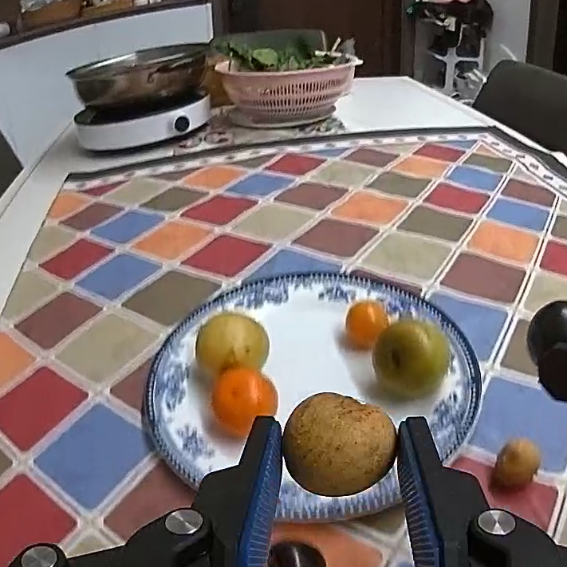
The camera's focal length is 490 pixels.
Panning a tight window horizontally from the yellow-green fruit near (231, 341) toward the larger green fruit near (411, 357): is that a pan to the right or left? Right
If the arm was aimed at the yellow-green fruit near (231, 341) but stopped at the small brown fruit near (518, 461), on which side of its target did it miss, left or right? Right
